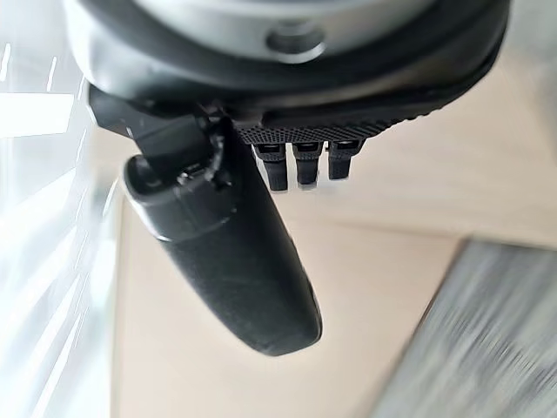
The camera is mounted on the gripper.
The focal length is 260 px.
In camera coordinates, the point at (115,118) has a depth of 0.056m.
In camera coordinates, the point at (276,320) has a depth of 0.082m.
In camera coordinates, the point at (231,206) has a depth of 0.062m.
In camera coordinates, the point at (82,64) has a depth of 0.051m.
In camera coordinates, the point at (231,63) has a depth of 0.048m.
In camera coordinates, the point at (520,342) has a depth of 0.619m.
